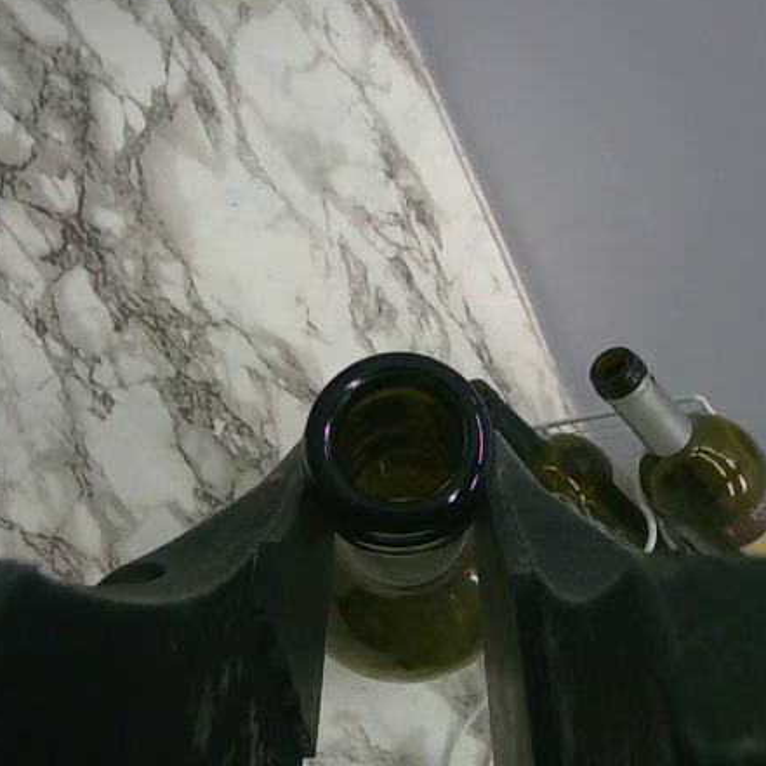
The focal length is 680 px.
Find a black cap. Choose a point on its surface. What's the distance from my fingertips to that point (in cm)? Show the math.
Where the fingertips would meet: pixel (412, 443), depth: about 14.9 cm
Black cap: pixel (617, 370), depth: about 36.2 cm
Forward = object depth - fingertip depth = 36.2 - 14.9 = 21.3 cm
Right of the fingertips: about 10.0 cm
Down from the fingertips: about -1.1 cm
Straight-line distance = sqrt(forward^2 + right^2 + down^2) = sqrt(21.3^2 + 10.0^2 + (-1.1)^2) = 23.6 cm
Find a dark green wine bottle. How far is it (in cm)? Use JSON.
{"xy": [567, 462], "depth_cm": 45.7}
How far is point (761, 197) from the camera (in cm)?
46.8
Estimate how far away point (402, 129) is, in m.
0.506
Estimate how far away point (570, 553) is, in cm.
7.9
